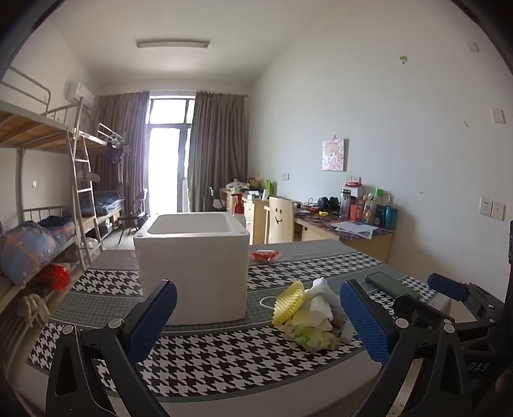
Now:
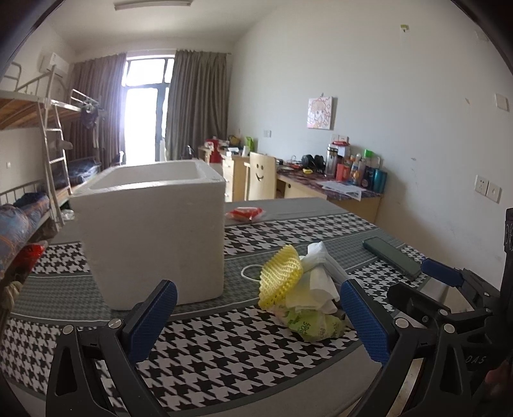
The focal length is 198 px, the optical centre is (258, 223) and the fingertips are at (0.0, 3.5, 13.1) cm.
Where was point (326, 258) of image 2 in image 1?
[324, 289]
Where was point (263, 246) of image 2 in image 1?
[279, 283]
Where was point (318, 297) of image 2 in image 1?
[316, 317]
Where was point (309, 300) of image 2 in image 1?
[310, 319]
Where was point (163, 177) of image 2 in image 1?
[199, 228]
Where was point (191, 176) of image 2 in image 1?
[223, 229]
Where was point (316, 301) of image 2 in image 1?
[315, 320]
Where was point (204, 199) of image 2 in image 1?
[232, 247]
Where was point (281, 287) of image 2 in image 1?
[288, 310]
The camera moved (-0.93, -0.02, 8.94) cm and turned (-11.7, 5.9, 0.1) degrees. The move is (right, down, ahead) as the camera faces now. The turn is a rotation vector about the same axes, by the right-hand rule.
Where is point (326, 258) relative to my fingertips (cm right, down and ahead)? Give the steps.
In image 1: (324, 289)
Lens distortion: too large to triangulate
Depth by eye: about 24.1 cm
Right of the camera: about 8.8 cm
Down from the camera: about 4.5 cm
Offset = (right, down, depth) - fingertips = (8.8, 4.5, 24.1) - (0.0, 3.5, 13.1) = (8.8, 1.0, 11.0) cm
Would the fingertips close on that exact spot? no
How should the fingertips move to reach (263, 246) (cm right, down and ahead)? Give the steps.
In image 1: (279, 283)
Lens distortion: small
With the camera's turn undone = (279, 283) rotated by (11.7, -5.9, -0.1) degrees = (258, 241)
Parallax in x = 258 - 263 = -5 px, too small to triangulate
Depth by eye: about 39.5 cm
Right of the camera: about 1.1 cm
Down from the camera: about 4.7 cm
Offset = (right, down, depth) - fingertips = (1.1, 4.7, 39.5) - (0.0, 3.5, 13.1) = (1.1, 1.2, 26.4) cm
Would the fingertips close on that exact spot? no
